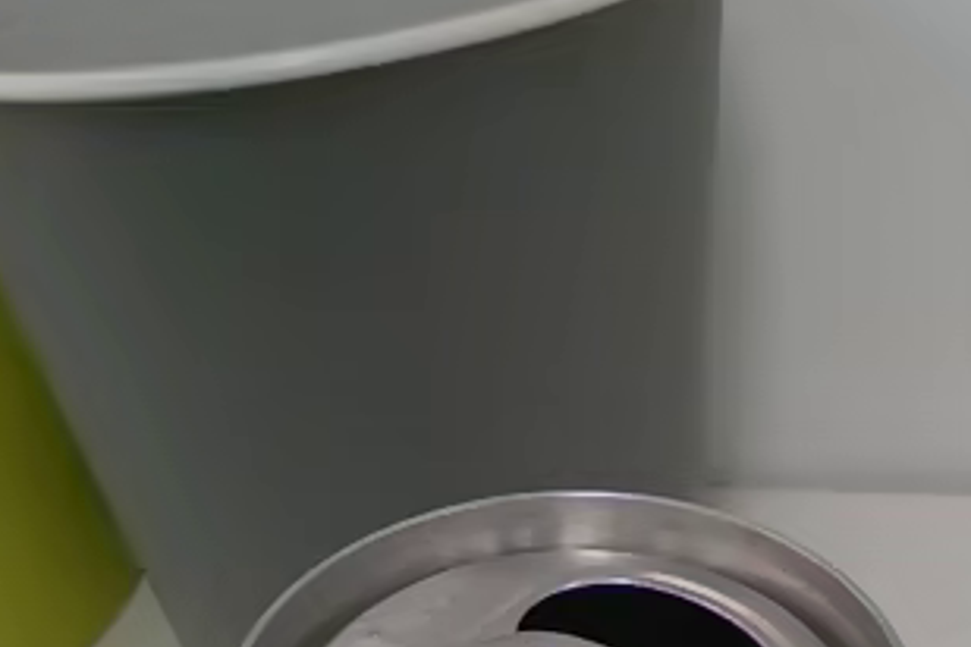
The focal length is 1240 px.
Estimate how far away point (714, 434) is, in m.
0.47
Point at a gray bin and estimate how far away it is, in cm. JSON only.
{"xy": [281, 237], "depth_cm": 23.8}
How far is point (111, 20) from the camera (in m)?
0.35
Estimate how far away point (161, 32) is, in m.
0.36
